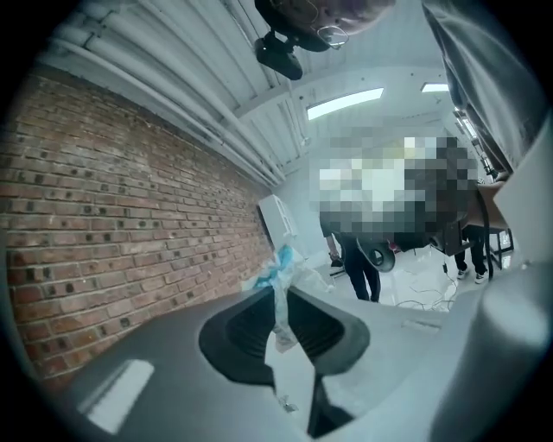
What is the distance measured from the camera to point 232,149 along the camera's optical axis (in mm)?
1465

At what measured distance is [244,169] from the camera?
200.2 cm

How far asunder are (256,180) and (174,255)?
79.67 inches

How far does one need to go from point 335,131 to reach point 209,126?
94.78 inches

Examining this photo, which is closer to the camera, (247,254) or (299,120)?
(247,254)

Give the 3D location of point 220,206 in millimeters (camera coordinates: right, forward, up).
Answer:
(-521, 1136, 144)

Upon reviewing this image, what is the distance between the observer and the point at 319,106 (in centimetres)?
116.3

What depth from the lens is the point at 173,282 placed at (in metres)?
0.521

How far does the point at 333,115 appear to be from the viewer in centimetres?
178.0

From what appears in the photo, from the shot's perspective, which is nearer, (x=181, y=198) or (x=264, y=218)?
(x=181, y=198)

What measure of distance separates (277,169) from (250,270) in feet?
6.129

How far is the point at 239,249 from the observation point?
1.165 m

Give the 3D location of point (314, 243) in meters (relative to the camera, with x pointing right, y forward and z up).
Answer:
(0.759, 2.647, -0.450)

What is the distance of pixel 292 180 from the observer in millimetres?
2880

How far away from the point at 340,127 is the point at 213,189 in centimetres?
266.2

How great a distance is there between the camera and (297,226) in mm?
2769

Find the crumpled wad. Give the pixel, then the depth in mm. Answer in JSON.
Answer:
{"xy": [278, 268], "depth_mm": 111}

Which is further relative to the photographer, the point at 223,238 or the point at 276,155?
the point at 276,155
